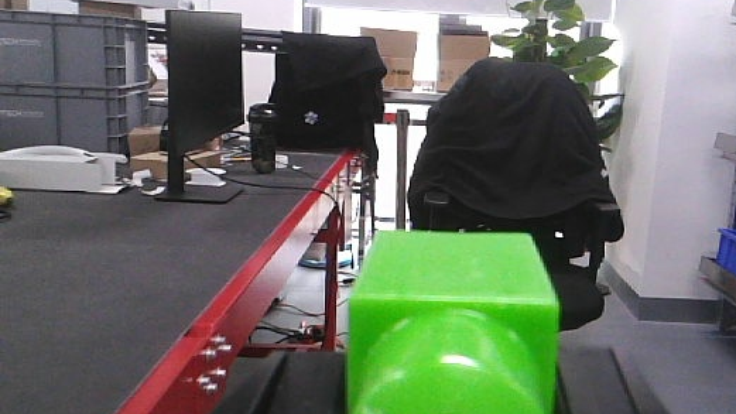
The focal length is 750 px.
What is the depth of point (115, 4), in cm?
232.3
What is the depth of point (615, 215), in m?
2.220
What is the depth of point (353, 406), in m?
0.091
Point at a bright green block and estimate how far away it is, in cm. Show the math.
Pixel: (454, 312)
Edge pixels: (348, 397), (551, 404)
Size in pixels = √((551 - 348)² + (404 - 397)²) = 203 px
Real size ≈ 2.5 cm
Distance = focal length · real size / size in pixels = 750 · 2.5 / 203 = 9.2 cm
